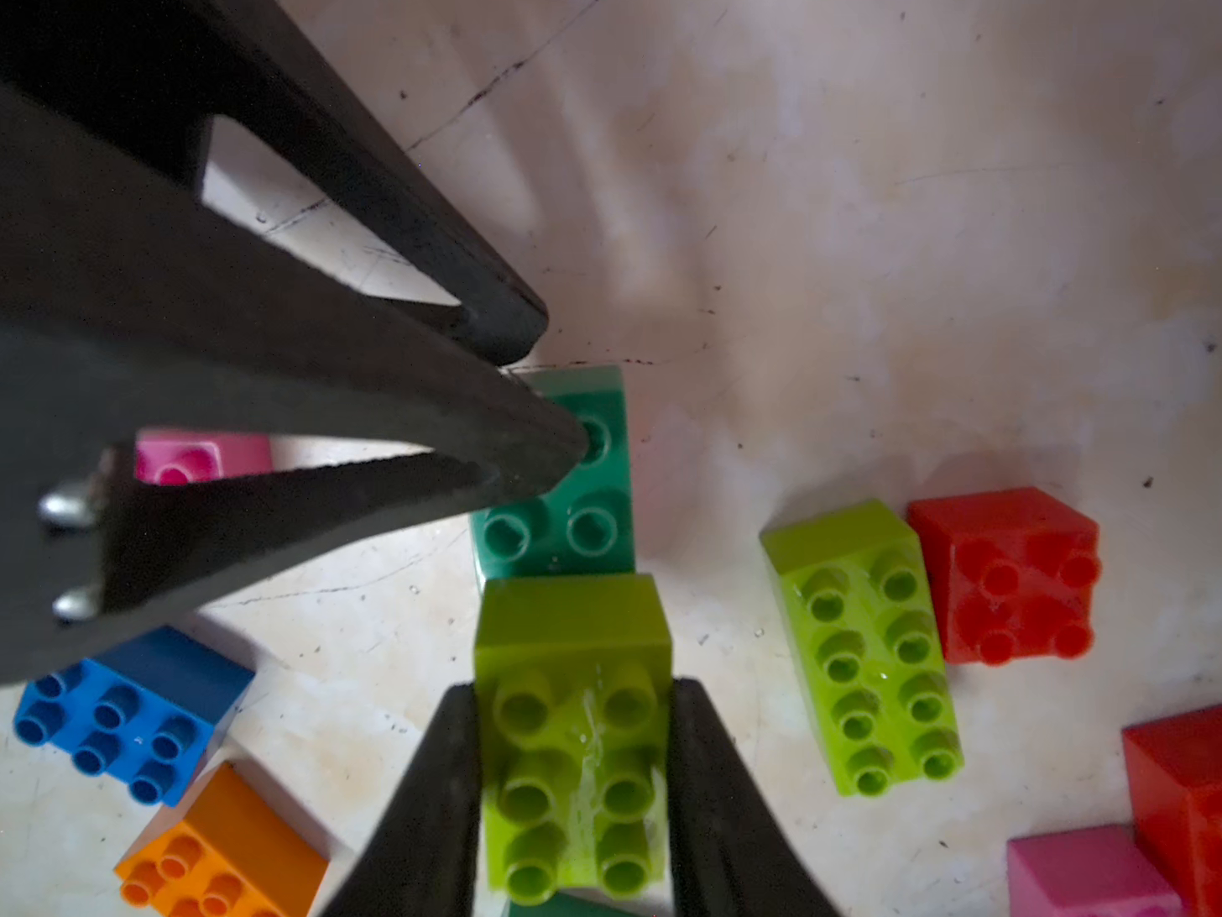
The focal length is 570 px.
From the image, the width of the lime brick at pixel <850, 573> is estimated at 31 millimeters.
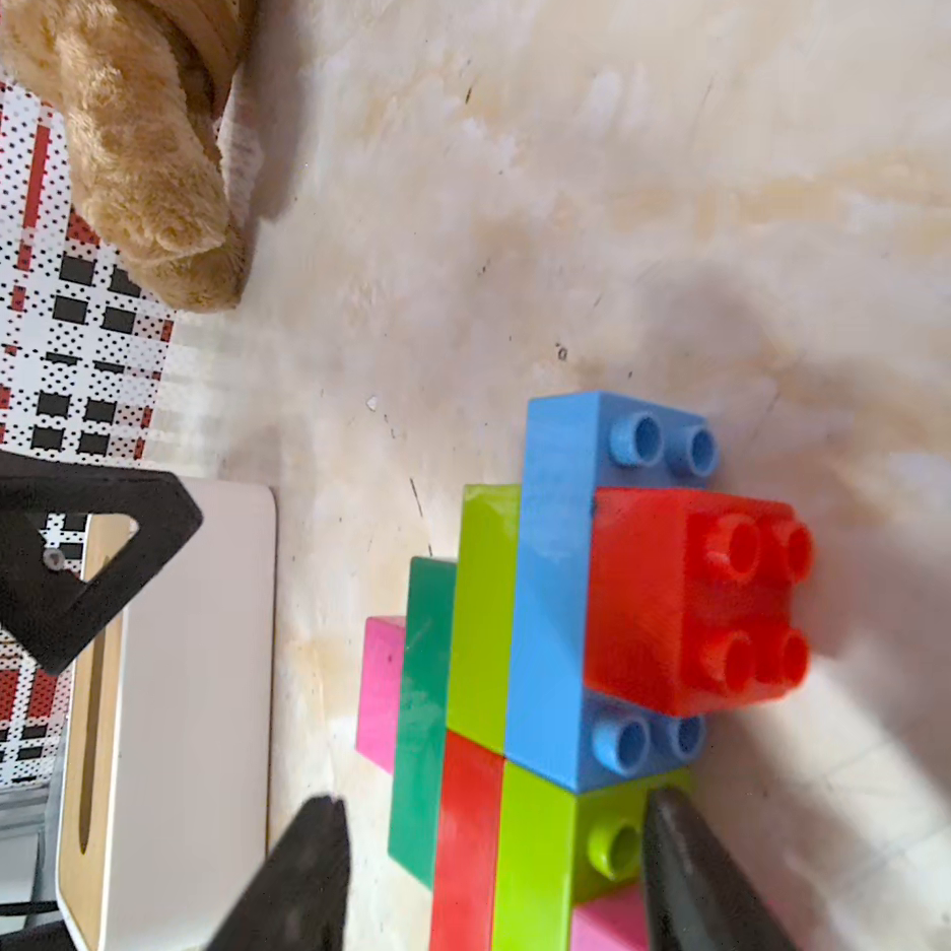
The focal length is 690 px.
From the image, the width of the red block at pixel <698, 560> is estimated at 34 millimeters.
